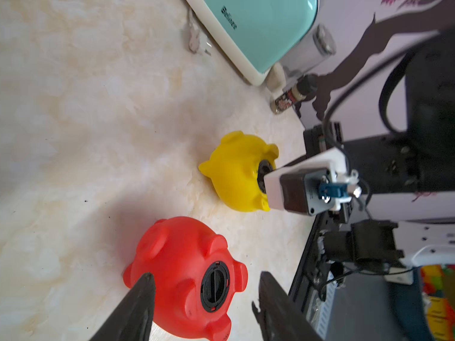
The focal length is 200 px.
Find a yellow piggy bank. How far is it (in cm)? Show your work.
Location: (242, 158)
Edges: (231, 207), (243, 133)
Apparent span = sqrt((243 - 231)**2 + (207 - 133)**2) = 75 px
Actual span ~ 10.9 cm
Distance from the camera = focal length * actual span / apparent span = 200 * 10.9 / 75 = 29.1 cm
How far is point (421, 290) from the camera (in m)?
0.58
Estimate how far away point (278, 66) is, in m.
0.52
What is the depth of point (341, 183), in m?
0.15
